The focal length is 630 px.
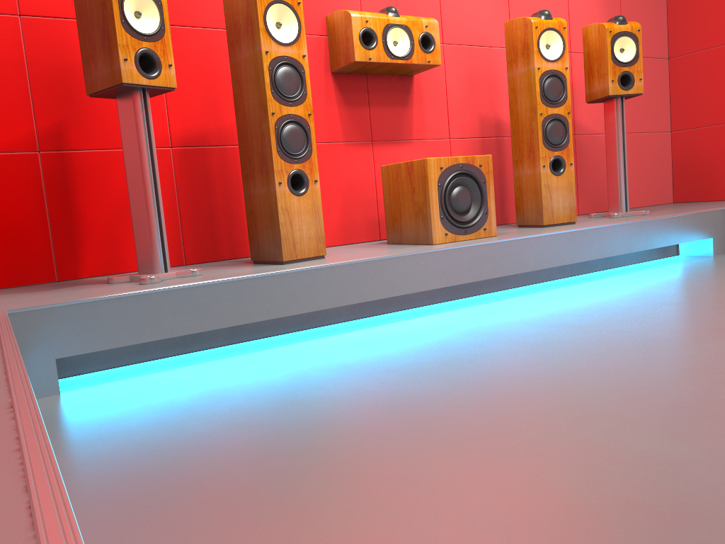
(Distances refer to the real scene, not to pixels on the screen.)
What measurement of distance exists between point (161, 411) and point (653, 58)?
4120 mm

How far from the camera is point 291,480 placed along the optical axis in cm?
106

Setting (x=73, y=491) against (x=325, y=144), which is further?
(x=325, y=144)

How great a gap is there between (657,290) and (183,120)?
207 centimetres

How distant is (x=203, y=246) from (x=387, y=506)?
1.99 meters

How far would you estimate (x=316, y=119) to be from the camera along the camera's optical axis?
298 centimetres

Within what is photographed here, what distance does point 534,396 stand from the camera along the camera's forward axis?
1377 mm

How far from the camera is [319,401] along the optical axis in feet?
4.84

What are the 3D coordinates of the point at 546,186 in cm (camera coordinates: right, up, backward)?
(90, 42, -308)

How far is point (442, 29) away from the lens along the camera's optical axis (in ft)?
11.0

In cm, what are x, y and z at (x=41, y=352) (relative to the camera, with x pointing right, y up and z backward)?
(-88, -22, -171)

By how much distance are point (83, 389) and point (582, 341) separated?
1.43 metres

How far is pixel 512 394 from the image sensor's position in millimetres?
1399

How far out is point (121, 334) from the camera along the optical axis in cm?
182

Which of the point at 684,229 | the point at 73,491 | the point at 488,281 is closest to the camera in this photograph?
the point at 73,491

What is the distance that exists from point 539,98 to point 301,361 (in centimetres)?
190

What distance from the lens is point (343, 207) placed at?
308cm

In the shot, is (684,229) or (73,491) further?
(684,229)

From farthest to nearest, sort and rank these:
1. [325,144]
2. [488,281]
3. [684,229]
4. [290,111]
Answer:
[684,229], [325,144], [488,281], [290,111]

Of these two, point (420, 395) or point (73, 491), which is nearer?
point (73, 491)

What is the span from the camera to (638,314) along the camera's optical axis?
2.10 metres

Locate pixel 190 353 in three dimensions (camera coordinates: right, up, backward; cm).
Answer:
(-58, -27, -212)

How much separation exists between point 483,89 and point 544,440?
2.75 m
